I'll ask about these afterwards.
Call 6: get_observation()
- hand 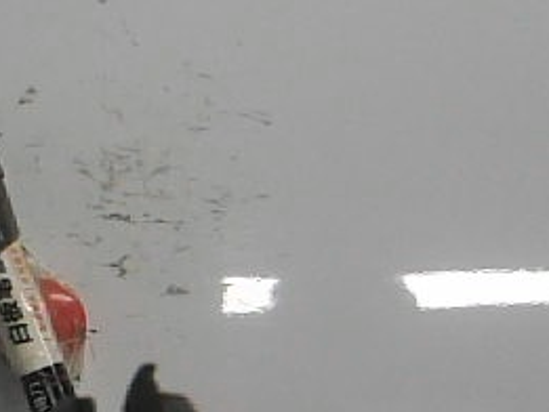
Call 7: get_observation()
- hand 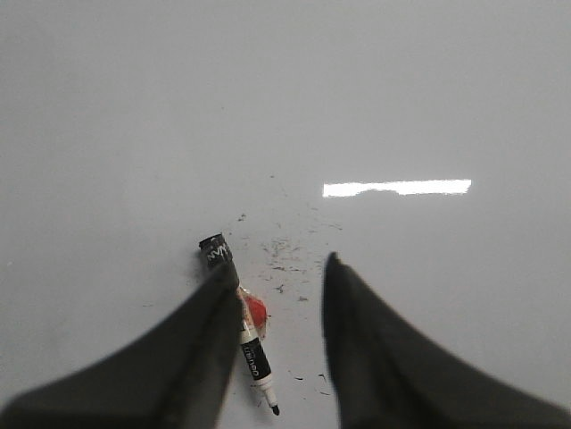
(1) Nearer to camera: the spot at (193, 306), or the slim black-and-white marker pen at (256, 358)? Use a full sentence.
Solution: When the spot at (193, 306) and the slim black-and-white marker pen at (256, 358) are compared by distance to the camera, the closer is the spot at (193, 306).
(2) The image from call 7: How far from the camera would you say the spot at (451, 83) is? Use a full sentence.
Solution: In camera coordinates, the spot at (451, 83) has a depth of 35 cm.
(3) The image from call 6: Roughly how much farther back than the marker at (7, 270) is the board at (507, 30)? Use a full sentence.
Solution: From the viewpoint, the board at (507, 30) is farther than the marker at (7, 270) by approximately 6 cm.
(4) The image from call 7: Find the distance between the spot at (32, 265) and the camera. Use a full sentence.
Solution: Measured from the camera, the spot at (32, 265) is 35 cm away.
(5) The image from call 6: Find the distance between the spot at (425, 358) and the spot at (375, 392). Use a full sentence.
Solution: The direct distance between the spot at (425, 358) and the spot at (375, 392) works out to 2 cm.
